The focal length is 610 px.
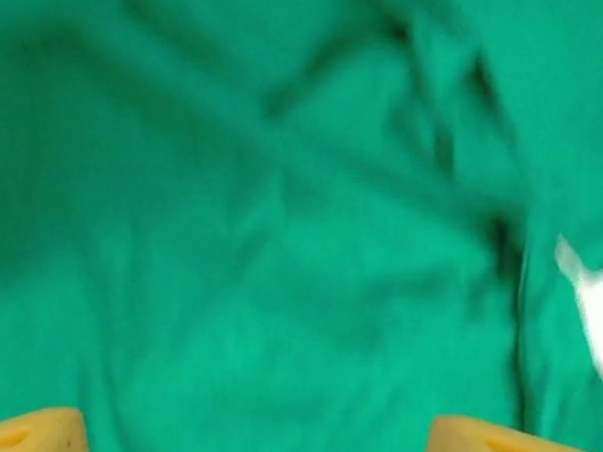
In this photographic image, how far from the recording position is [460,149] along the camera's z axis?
0.854 feet

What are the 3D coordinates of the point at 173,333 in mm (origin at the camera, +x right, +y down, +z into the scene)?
(-44, 37, 210)

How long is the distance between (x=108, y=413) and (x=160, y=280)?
47 millimetres

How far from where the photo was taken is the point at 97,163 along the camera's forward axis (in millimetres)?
207

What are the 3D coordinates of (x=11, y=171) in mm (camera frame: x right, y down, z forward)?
(-96, -18, 195)

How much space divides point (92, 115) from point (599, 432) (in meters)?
0.246

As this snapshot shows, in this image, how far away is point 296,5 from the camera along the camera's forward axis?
0.794 feet

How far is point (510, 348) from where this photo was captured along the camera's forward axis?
25.9cm

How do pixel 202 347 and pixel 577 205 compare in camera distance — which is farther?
pixel 577 205

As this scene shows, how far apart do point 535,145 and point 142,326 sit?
185 millimetres

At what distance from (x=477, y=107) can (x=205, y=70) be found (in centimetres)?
11.8

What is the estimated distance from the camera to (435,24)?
26.3 centimetres

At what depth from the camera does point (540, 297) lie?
266 millimetres

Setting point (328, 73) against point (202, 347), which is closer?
point (202, 347)

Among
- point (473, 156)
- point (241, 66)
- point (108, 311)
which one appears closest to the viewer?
point (108, 311)

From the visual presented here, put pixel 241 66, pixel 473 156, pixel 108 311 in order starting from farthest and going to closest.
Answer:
pixel 473 156, pixel 241 66, pixel 108 311

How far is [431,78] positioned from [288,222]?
0.293ft

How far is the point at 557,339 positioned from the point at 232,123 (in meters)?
0.165

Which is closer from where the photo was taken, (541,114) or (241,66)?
(241,66)

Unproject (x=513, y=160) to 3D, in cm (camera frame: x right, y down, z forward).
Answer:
(9.1, -2.8, 27.0)

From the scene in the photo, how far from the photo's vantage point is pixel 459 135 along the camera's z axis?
0.261 meters

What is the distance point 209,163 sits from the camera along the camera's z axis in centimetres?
22.1

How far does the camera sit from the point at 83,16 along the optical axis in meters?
0.210
